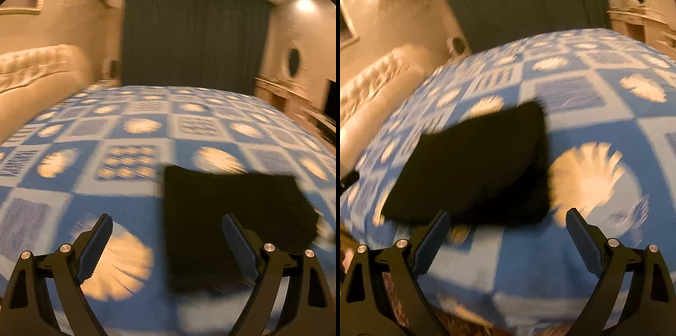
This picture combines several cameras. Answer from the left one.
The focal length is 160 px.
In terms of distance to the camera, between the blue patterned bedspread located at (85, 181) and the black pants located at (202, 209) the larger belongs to the blue patterned bedspread.
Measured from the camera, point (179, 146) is 47 centimeters away.
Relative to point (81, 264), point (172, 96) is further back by 96 centimeters.
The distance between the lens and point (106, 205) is 29 centimeters.
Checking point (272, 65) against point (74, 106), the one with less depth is point (74, 106).
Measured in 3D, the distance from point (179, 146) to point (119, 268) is 37 centimeters.
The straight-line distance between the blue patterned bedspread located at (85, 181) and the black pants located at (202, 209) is 27 centimeters.
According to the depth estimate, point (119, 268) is 19 centimeters from the camera.
